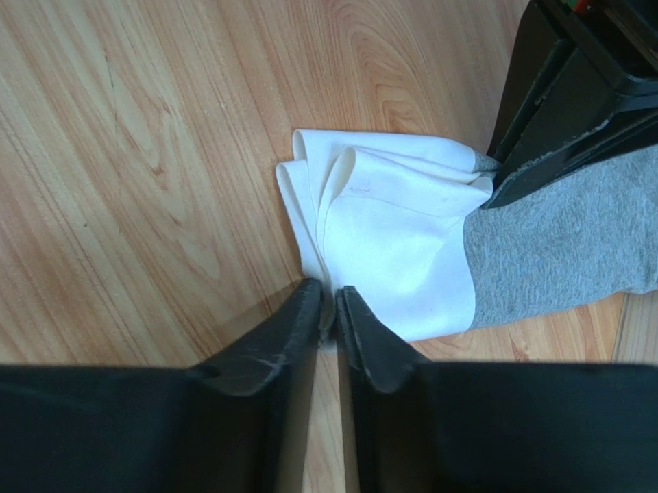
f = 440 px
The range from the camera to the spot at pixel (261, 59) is 14.0 centimeters.
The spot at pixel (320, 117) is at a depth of 15.4 centimeters.
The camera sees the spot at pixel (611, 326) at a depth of 28.2 centimeters.
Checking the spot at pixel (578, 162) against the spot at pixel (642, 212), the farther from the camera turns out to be the spot at pixel (642, 212).
